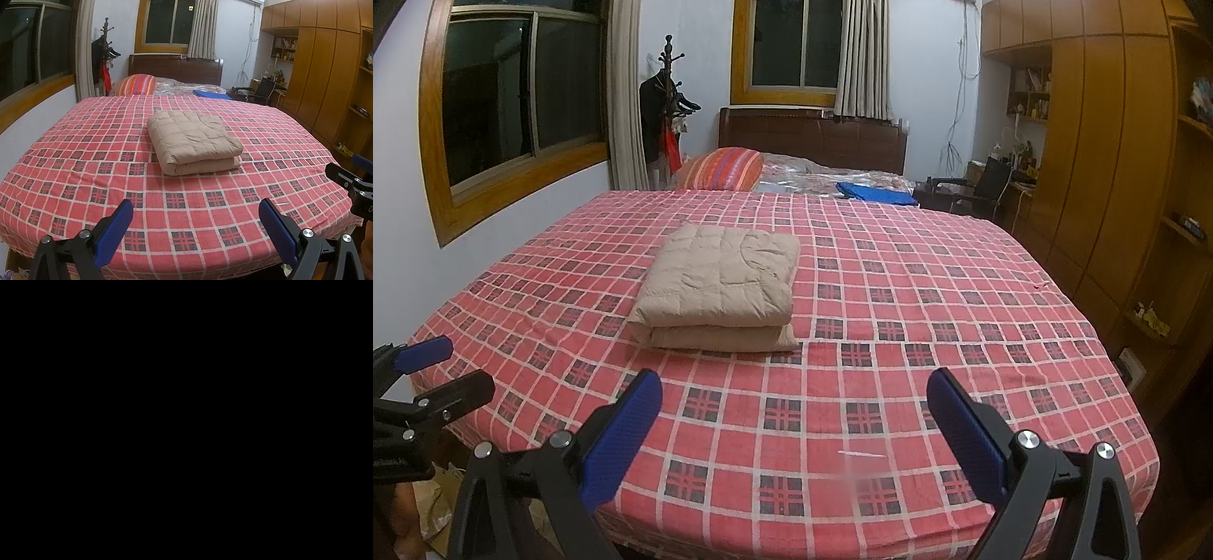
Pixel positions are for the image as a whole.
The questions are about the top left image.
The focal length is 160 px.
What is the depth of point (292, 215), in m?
0.333
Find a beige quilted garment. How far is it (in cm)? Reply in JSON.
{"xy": [193, 142], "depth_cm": 40.2}
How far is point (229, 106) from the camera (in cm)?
90.8
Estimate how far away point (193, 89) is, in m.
2.375
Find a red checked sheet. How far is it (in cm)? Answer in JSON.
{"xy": [196, 211], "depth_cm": 32.8}
